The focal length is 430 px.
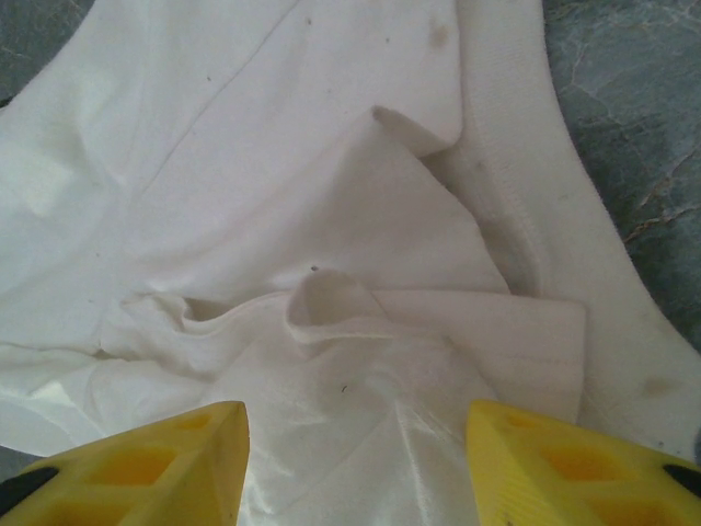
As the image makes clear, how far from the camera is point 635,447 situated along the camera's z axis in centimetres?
6.9

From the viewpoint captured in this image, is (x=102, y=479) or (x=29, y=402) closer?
(x=102, y=479)

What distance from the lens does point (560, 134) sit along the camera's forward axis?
11.2 centimetres

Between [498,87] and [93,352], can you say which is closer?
[498,87]

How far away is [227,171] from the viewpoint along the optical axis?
160 mm

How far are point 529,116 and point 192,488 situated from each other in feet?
0.38

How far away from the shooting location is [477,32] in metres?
0.12

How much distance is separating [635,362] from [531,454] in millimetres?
65

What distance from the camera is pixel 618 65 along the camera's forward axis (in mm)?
105

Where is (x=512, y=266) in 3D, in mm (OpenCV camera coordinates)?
(46, 2, 125)

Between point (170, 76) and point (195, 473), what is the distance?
14.7 cm

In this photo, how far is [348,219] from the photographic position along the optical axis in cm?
11.9

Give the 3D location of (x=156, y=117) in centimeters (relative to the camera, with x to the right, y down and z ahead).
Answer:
(-7.8, -5.6, 16.7)

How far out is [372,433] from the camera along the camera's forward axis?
4.31 inches

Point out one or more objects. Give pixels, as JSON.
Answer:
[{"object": "cream t-shirt", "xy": [274, 197]}]

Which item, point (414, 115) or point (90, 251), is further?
point (90, 251)

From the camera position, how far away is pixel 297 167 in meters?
0.15
